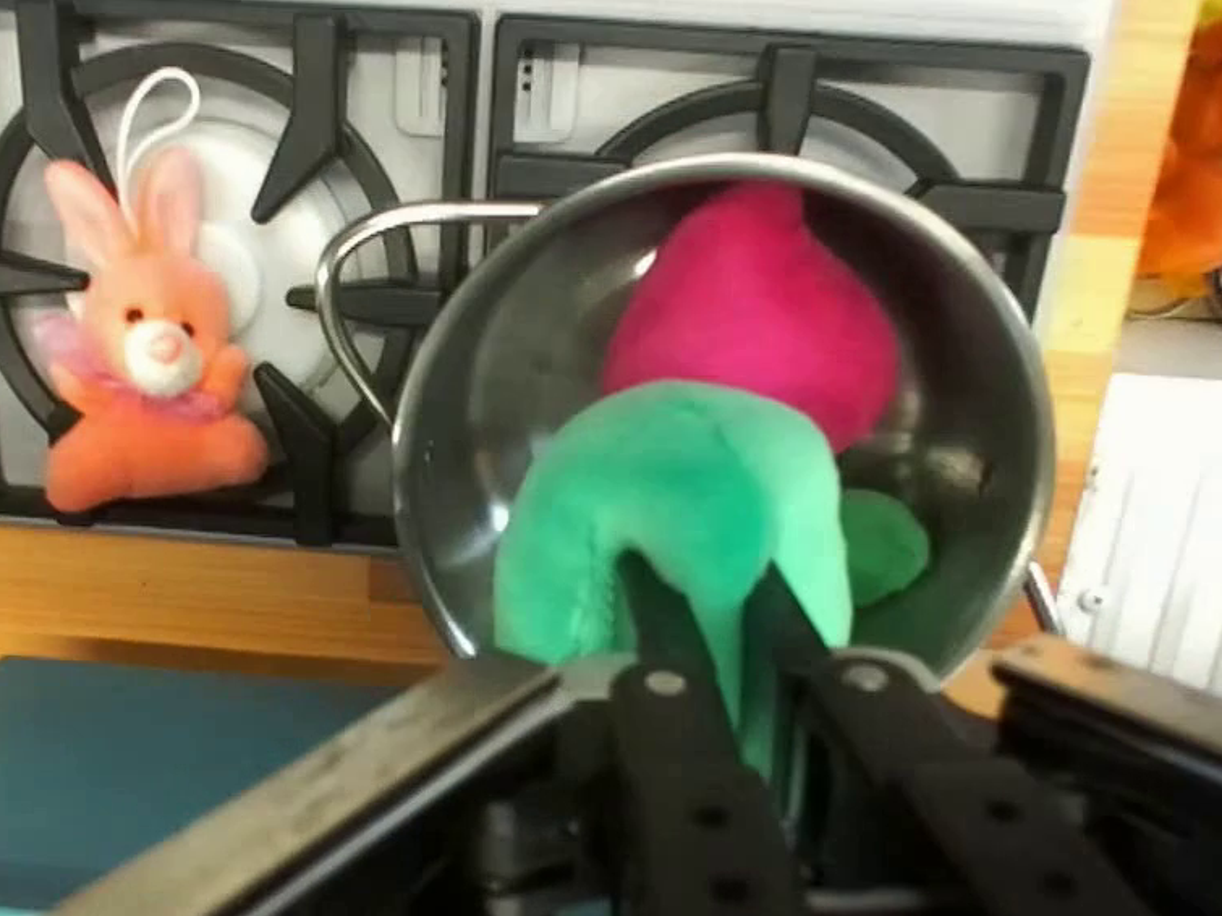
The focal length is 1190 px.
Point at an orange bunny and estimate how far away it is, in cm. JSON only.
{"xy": [148, 355], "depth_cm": 28.3}
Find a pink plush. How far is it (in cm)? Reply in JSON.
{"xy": [745, 314], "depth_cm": 23.8}
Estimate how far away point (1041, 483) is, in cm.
22.9
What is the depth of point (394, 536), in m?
0.332
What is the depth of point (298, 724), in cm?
29.0
